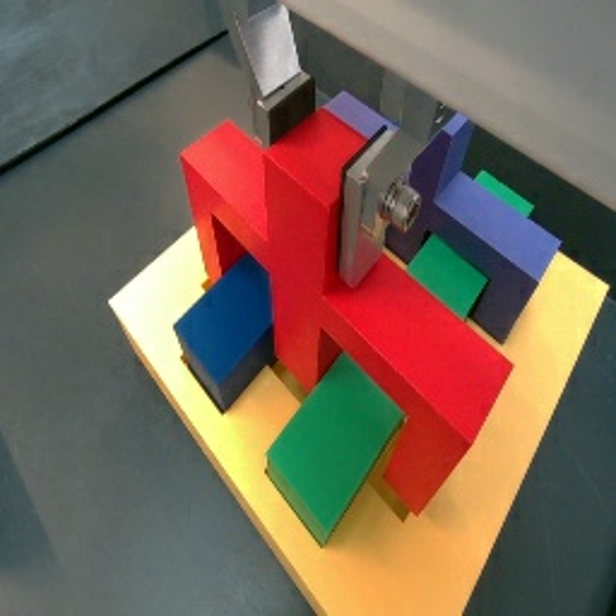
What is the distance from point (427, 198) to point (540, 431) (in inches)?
4.44

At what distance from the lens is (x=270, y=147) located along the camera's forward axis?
0.127 meters

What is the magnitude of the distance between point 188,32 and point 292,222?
1.382 ft

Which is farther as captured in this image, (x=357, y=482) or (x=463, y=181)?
(x=463, y=181)

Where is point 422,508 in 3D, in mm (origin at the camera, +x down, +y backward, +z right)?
(67, -165, 53)

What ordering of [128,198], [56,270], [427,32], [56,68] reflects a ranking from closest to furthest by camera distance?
1. [427,32]
2. [56,270]
3. [128,198]
4. [56,68]

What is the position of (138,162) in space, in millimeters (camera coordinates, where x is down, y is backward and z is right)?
(-110, -376, -164)

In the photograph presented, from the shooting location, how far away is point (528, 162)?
311mm

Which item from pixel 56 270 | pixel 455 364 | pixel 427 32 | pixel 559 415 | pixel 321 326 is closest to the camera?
pixel 427 32

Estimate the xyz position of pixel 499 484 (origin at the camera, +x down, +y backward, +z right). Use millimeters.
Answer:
(67, -187, 99)

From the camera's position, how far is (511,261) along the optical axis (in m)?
0.195

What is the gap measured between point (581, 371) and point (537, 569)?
11.7cm

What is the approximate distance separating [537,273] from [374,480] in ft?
0.390

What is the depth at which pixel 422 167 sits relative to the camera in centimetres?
20.8

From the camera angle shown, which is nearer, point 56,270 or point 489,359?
point 489,359

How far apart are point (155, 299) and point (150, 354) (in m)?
0.030

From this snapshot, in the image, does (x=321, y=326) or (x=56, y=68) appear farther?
(x=56, y=68)

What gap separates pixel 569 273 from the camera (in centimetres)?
24.5

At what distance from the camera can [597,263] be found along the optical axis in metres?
0.300

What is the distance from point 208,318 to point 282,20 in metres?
0.115

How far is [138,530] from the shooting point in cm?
22.8

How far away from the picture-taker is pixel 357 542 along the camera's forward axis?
6.92 inches

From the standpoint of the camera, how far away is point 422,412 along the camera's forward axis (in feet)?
0.415
